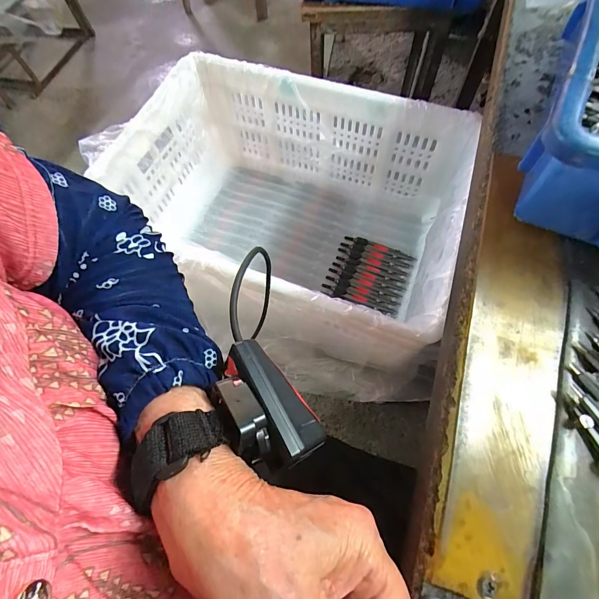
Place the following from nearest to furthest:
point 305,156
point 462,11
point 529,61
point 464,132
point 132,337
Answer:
point 132,337, point 529,61, point 464,132, point 305,156, point 462,11

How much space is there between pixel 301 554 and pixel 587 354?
188 mm

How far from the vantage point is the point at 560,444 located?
17.5 centimetres

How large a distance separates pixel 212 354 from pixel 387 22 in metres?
0.78

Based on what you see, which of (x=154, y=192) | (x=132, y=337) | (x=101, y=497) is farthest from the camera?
(x=154, y=192)

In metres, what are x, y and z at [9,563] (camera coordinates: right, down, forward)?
(-0.104, 0.094, 0.119)

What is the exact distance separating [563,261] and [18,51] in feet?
6.10

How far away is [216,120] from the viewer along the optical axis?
1.928 feet

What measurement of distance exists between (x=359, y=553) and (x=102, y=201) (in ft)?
0.81

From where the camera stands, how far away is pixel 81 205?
0.688 feet

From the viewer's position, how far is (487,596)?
15.4 centimetres

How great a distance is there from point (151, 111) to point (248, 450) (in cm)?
50.0

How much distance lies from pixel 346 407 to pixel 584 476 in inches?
26.08

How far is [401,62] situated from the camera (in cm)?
122.8

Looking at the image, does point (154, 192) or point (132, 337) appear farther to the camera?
point (154, 192)

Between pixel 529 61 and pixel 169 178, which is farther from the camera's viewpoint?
pixel 169 178

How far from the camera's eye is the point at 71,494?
0.13 metres

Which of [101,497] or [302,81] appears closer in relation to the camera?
[101,497]

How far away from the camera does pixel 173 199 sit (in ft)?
1.92

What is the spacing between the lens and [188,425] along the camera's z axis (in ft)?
0.49

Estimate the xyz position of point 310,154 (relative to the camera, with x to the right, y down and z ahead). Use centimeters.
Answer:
(1.9, -25.9, 59.1)

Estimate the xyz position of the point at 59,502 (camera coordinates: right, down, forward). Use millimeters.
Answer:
(-96, 82, 133)

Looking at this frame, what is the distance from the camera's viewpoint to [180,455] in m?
0.14
